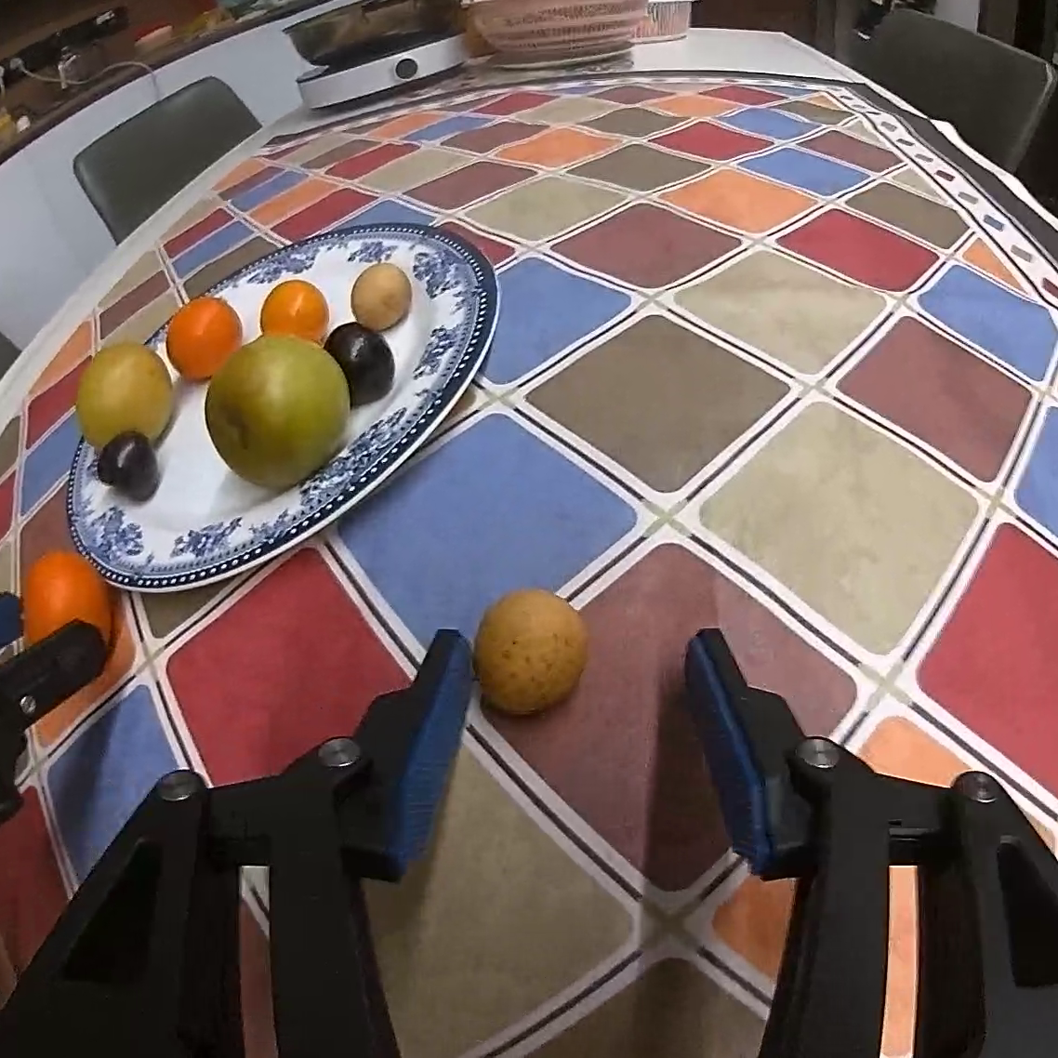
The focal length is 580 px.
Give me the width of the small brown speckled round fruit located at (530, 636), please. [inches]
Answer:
The physical width of the small brown speckled round fruit located at (530, 636) comes out to 1.0 inches.
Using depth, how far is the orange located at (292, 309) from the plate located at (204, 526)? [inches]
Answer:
The orange located at (292, 309) and the plate located at (204, 526) sit about 3.8 inches from each other.
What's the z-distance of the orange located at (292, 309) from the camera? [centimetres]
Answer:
In camera coordinates, the orange located at (292, 309) has a depth of 20.8 centimetres.
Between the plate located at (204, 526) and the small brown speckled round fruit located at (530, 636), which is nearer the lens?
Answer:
Comparing the small brown speckled round fruit located at (530, 636) and the plate located at (204, 526), the smaller distance from the camera belongs to the small brown speckled round fruit.
